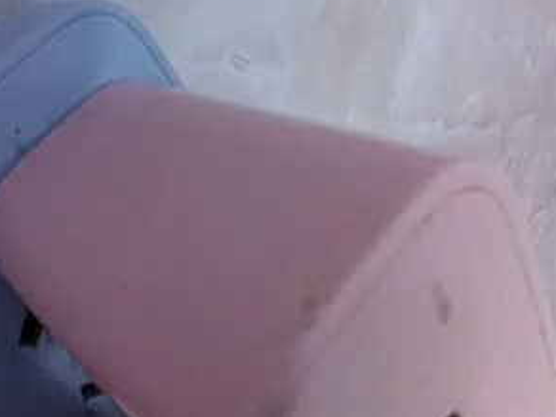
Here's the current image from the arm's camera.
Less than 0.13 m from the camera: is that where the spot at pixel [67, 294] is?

Yes

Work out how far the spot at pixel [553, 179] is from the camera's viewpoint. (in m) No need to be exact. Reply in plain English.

The camera sees the spot at pixel [553, 179] at a depth of 0.20 m.

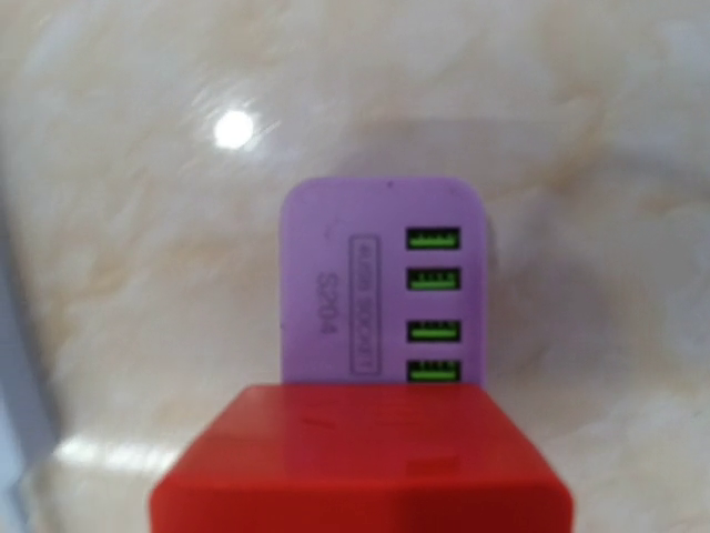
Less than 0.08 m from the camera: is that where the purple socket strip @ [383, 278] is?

No

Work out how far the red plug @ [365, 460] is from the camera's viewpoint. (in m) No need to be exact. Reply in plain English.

The camera sees the red plug @ [365, 460] at a depth of 0.08 m.

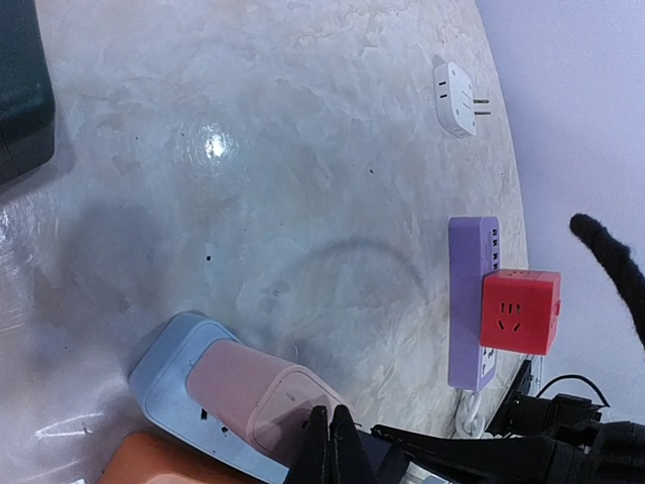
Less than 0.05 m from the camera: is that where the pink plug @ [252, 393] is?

No

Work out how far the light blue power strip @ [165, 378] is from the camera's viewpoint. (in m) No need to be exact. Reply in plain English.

The camera sees the light blue power strip @ [165, 378] at a depth of 0.11 m.

